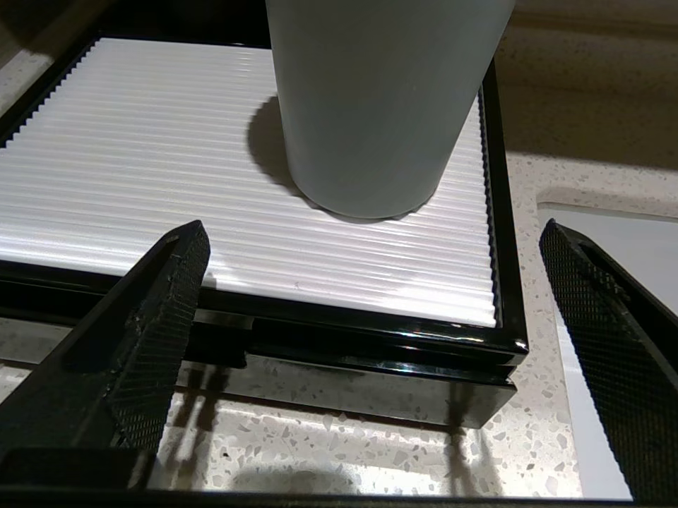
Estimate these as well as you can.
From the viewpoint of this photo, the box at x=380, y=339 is 0.14 metres away.
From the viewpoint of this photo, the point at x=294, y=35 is 0.12 metres away.
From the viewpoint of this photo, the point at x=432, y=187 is 0.16 metres away.
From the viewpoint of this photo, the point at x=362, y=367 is 0.14 metres away.
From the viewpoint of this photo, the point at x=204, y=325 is 0.14 metres away.
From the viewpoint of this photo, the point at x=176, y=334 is 0.09 metres away.
